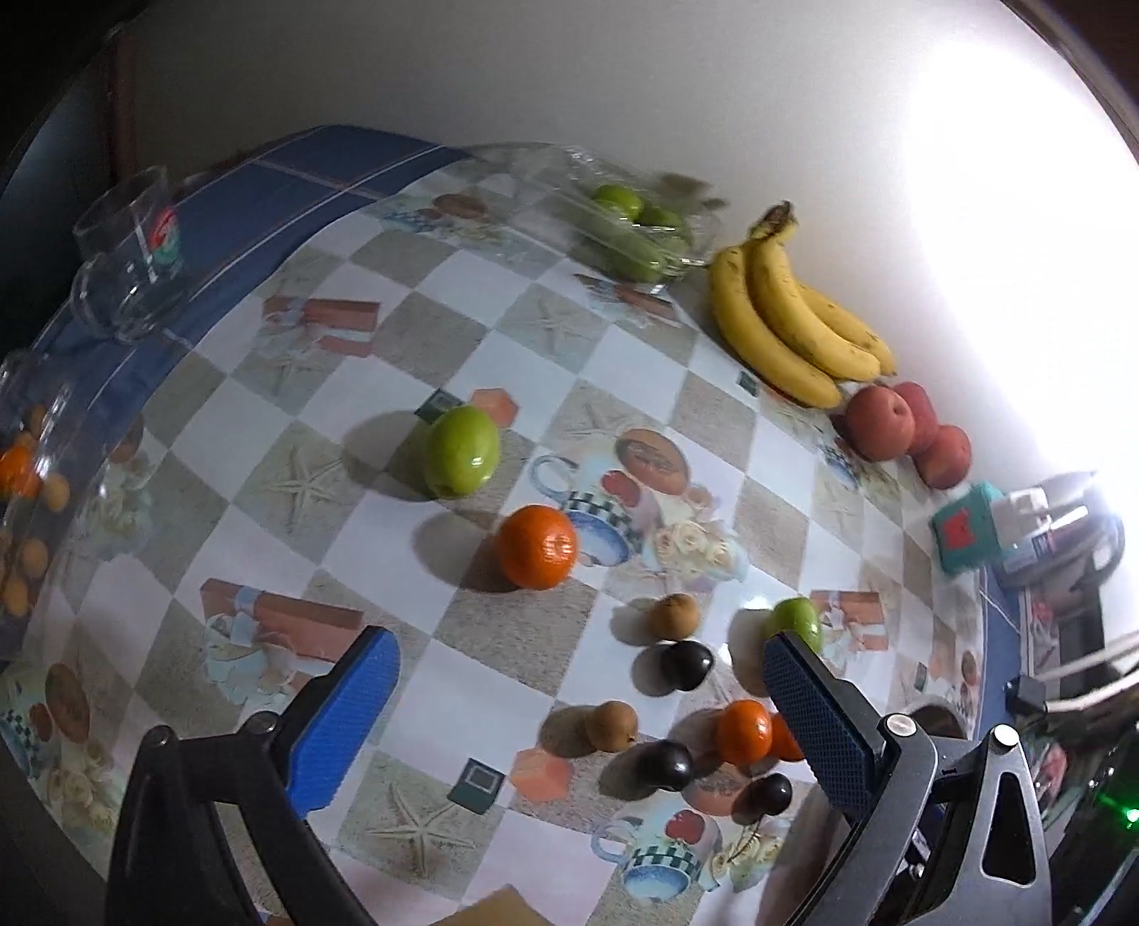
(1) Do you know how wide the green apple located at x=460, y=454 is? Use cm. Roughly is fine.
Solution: Somewhere near 4 centimeters.
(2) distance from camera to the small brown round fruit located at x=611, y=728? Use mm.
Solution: I'd say 182 millimeters.
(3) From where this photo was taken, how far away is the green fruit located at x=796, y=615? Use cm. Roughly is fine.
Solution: Close to 23 centimeters.
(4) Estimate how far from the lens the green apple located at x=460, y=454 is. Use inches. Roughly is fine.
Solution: 8 inches, roughly.
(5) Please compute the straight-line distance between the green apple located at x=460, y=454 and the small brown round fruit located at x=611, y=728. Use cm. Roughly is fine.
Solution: Estimated: 15 centimeters.
